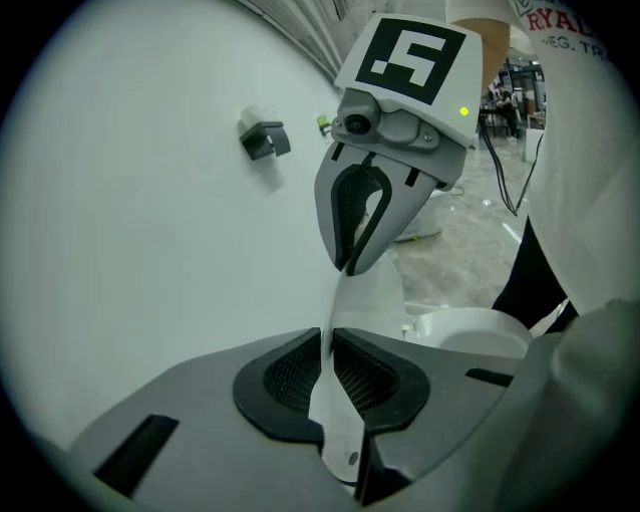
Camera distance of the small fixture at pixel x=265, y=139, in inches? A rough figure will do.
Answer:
17
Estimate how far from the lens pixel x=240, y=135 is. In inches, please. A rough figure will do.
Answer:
17
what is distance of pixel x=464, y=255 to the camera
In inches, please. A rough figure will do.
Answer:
33
